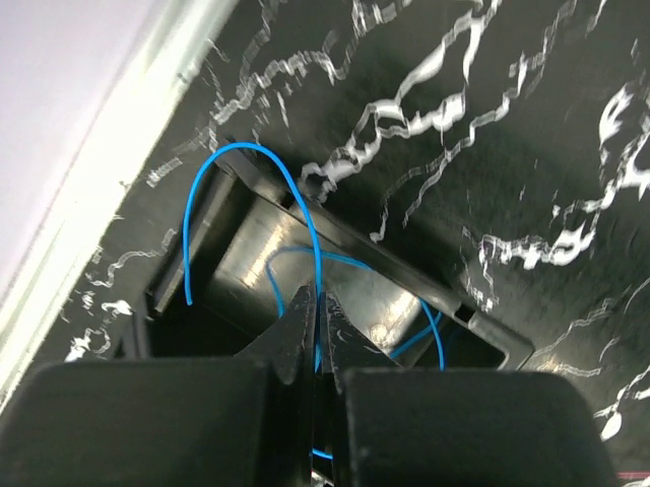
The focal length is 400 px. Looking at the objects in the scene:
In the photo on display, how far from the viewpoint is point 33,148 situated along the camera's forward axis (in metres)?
0.251

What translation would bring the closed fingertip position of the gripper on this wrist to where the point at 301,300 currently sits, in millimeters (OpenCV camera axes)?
(-6, -2, -20)

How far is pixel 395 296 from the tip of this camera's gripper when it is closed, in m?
0.109

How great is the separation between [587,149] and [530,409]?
23.9 cm

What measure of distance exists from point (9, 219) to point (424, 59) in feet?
0.948

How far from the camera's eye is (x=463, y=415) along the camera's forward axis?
33mm

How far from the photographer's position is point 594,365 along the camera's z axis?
0.244m

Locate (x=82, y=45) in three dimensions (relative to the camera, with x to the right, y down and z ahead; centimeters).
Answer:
(-14.8, -12.3, 23.7)

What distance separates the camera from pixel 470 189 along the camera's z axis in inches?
9.19

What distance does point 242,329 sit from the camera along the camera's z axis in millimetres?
263

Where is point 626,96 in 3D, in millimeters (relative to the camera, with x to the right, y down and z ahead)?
(164, -82, 214)

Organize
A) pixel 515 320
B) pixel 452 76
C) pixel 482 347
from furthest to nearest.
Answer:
1. pixel 515 320
2. pixel 452 76
3. pixel 482 347

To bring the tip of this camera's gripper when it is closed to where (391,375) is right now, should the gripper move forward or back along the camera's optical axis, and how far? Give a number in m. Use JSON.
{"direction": "back", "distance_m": 0.115}

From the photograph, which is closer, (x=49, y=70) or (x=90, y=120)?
(x=49, y=70)

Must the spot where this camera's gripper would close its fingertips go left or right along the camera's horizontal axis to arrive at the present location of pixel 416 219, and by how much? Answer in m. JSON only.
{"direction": "right", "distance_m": 0.057}

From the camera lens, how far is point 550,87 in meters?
0.218

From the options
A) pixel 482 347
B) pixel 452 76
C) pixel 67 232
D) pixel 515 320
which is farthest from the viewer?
pixel 67 232

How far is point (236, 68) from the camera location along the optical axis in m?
0.236

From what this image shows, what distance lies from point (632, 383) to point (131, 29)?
0.380 m

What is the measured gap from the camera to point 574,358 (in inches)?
9.63

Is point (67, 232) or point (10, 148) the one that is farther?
point (67, 232)

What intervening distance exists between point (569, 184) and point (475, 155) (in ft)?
0.183

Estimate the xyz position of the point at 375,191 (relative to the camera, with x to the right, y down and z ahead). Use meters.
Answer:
(0.030, -0.034, 0.240)

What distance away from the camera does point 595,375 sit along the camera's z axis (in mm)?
245

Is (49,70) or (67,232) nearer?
(49,70)

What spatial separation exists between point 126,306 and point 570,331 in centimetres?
29.2

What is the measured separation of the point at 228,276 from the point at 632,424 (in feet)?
0.900
